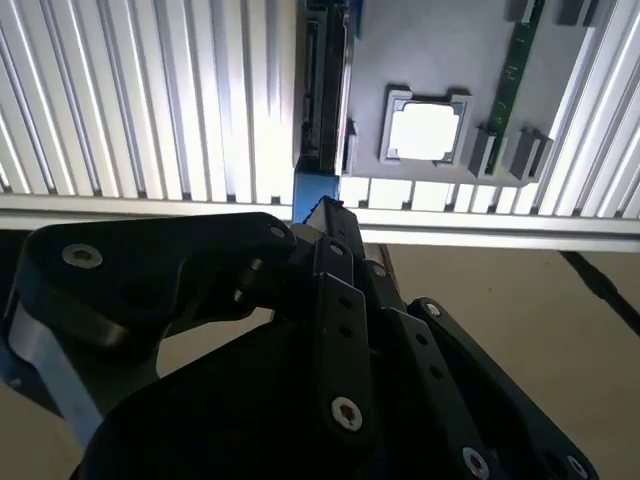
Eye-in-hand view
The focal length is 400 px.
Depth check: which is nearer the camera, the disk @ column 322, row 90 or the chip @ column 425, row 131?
That would be the disk.
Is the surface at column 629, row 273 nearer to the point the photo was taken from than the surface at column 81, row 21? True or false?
False
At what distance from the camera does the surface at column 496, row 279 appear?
Maybe 1378 mm.
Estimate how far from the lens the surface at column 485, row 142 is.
About 307 mm from the camera.
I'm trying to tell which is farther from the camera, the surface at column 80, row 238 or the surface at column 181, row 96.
The surface at column 181, row 96 is more distant.
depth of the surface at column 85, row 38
The surface at column 85, row 38 sits about 296 mm away.
